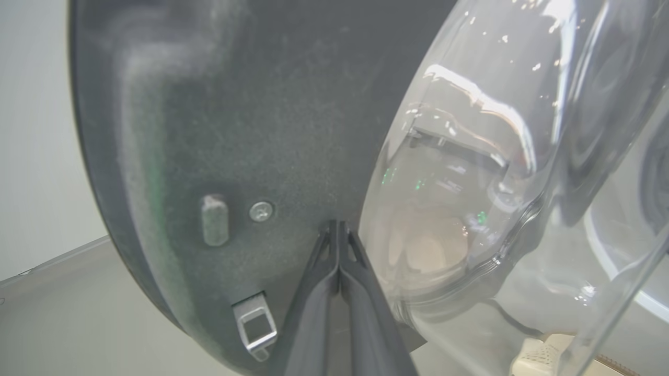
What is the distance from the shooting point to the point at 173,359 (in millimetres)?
442

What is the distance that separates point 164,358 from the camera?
1.450 ft

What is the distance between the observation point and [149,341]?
468mm
